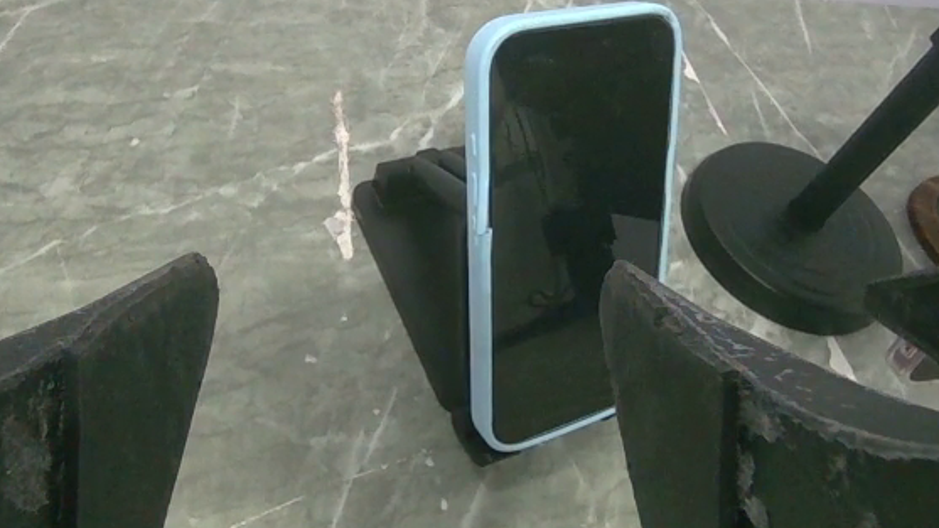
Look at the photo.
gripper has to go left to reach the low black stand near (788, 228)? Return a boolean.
False
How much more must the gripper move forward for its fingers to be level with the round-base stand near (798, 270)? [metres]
Around 0.108 metres
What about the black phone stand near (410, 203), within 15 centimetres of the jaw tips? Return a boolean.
False
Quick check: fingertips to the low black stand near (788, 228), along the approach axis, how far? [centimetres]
Around 13.2 centimetres
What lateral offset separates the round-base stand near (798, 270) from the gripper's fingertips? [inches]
Right 6.9 inches
